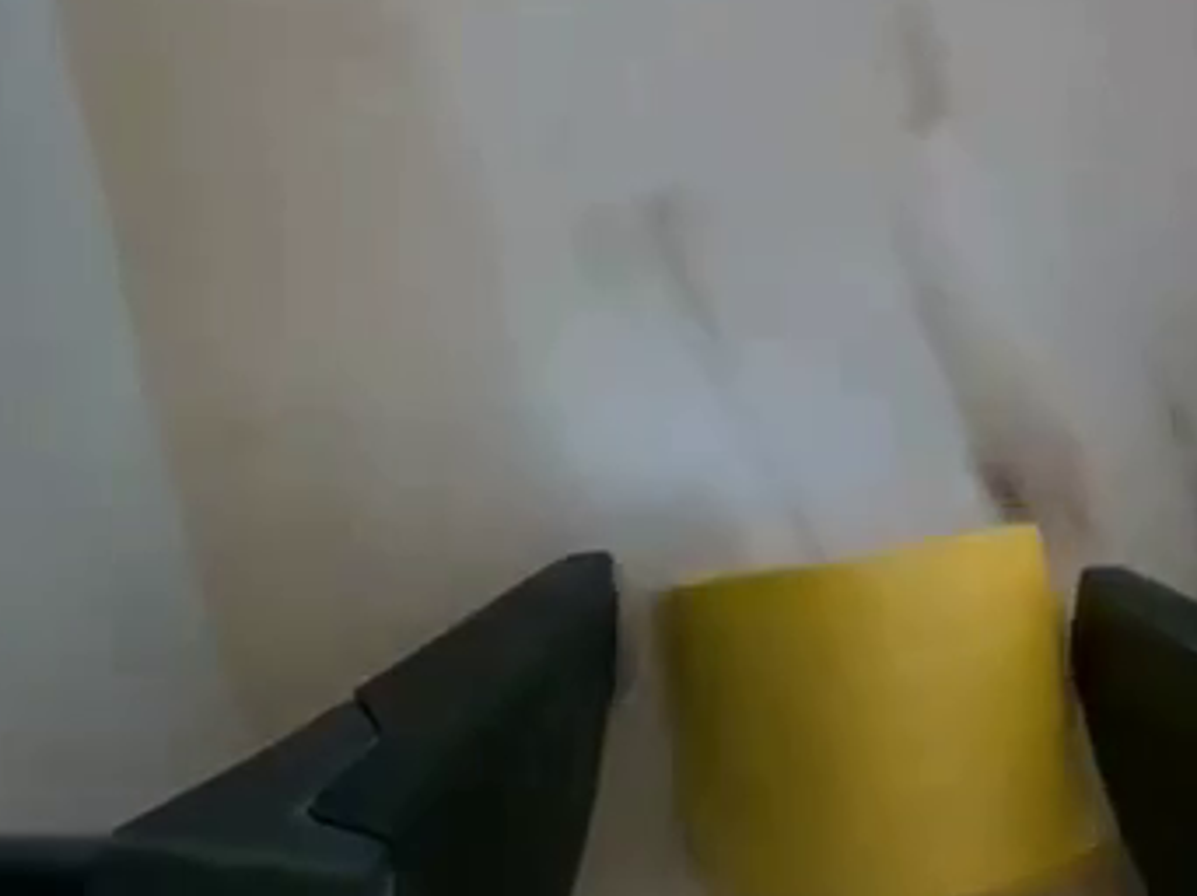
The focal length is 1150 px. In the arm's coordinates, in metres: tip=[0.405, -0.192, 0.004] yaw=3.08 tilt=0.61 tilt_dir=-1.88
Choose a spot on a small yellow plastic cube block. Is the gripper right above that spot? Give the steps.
Small yellow plastic cube block: at (876, 722)
Spot straight below the gripper: (855, 612)
Offset right in the image ≈ -0.002 m
Offset up in the image ≈ -0.010 m
Image right, in the arm's axes = (cos(yaw), sin(yaw)) = (cos(3.08), sin(3.08)) = (-0.998, 0.062)
Image up, in the arm's axes = (-sin(yaw), cos(yaw)) = (-0.062, -0.998)
Move = offset right × image right + offset up × image up = -0.002 × (-0.998, 0.062) + (-0.010) × (-0.062, -0.998) = (0.003, 0.010) m
Goal = tip + move = (0.405, -0.192) + (0.003, 0.010) = (0.408, -0.182) m
Length of the move = √(0.003² + 0.010²) = 0.010 m
Lined up (within 0.02 m)? 0.010 < 0.02, so yes
